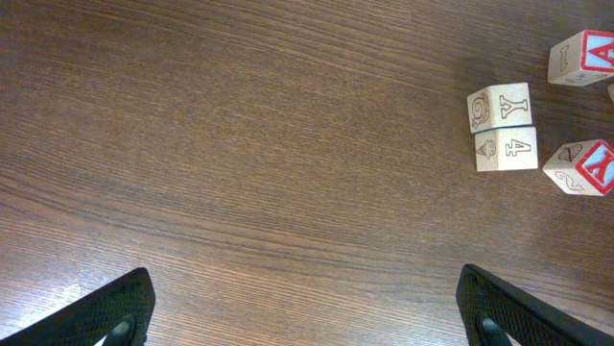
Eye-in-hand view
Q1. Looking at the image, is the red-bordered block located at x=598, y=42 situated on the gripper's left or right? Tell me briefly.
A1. Relative to the end effector, the red-bordered block located at x=598, y=42 falls on the right.

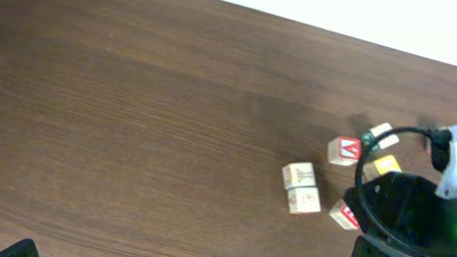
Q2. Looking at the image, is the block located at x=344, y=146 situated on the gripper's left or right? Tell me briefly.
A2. Relative to the end effector, the block located at x=344, y=146 falls on the right.

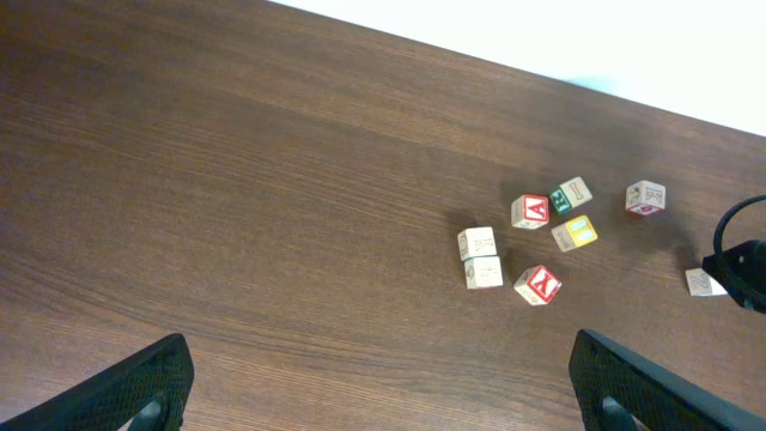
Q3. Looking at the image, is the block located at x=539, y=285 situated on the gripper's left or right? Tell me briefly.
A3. Relative to the end effector, the block located at x=539, y=285 falls on the right.

